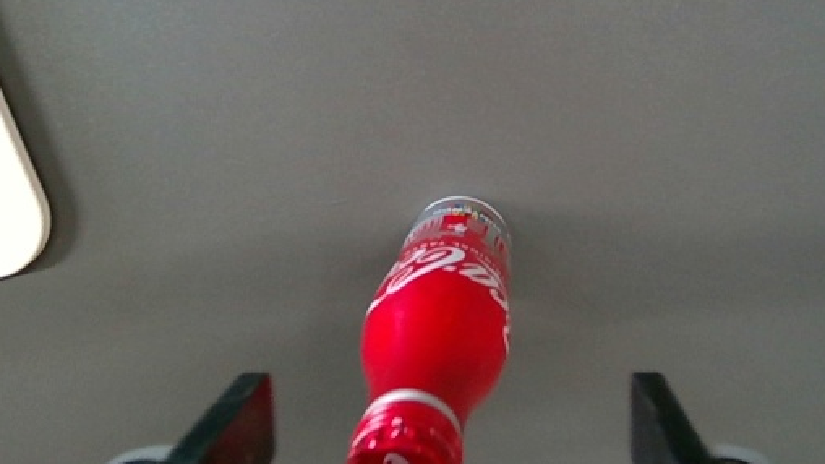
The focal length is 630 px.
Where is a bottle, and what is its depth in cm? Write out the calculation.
Location: (435, 336)
Opposite edges: (361, 349), (495, 383)
Size in pixels = √((495 - 361)² + (383 - 349)²) = 138 px
Physical size ≈ 4.1 cm
Distance from the camera = focal length · physical size / size in pixels = 630 · 4.1 / 138 = 18.7 cm
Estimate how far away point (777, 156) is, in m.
0.31
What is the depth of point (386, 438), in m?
0.13
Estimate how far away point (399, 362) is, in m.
0.17
